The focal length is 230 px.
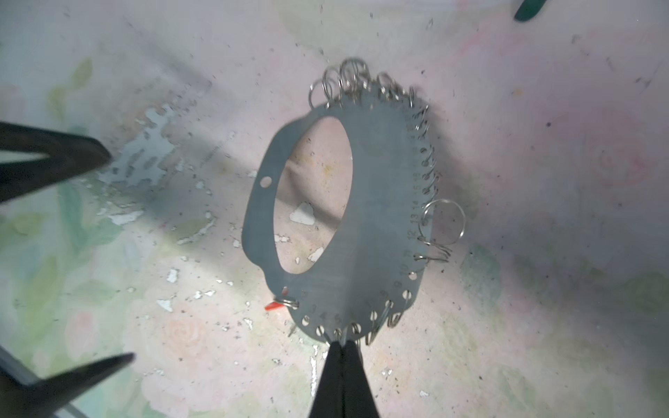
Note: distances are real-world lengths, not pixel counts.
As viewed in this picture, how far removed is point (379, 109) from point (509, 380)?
0.219 meters

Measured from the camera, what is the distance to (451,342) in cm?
18.4

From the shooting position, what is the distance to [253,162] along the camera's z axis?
200 millimetres

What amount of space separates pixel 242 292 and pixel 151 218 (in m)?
0.102

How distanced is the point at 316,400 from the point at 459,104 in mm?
204

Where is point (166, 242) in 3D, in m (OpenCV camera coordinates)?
(-0.153, 0.019, 0.207)

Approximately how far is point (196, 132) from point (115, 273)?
13.9 centimetres

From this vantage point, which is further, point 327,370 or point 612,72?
point 612,72

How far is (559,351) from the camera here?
177mm

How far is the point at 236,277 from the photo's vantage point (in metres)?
0.200

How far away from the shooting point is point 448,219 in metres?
0.185

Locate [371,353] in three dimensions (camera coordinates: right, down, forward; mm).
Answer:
(25, 101, 189)

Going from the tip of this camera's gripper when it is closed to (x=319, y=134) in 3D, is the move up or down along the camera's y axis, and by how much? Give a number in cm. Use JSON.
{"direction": "up", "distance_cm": 11.6}

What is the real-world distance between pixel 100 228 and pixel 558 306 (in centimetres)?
38.7

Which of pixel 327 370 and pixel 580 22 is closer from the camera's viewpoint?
pixel 327 370

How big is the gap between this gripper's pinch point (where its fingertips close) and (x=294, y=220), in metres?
0.119

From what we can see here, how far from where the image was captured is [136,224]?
0.687 ft

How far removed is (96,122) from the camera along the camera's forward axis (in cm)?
21.4

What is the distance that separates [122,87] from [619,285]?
43.3cm

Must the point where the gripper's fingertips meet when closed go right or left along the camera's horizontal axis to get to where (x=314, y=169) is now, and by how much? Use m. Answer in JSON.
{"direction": "left", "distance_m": 0.021}

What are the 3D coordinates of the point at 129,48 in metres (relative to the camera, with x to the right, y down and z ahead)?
(-0.190, -0.144, 0.212)

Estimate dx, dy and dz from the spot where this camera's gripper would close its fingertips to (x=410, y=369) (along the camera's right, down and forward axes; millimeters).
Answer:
(56, 61, 92)

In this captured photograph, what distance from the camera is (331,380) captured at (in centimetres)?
7.2

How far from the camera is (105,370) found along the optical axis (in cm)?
8.3
